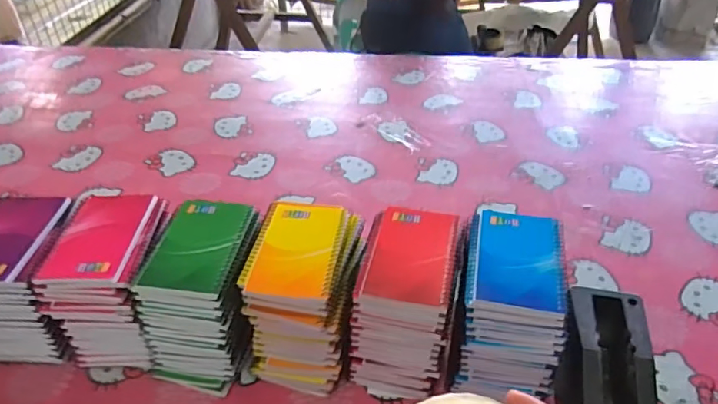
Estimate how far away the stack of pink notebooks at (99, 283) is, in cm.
59.3
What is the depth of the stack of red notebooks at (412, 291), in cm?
56.9
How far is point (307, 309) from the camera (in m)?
0.53
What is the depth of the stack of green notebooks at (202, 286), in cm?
58.3
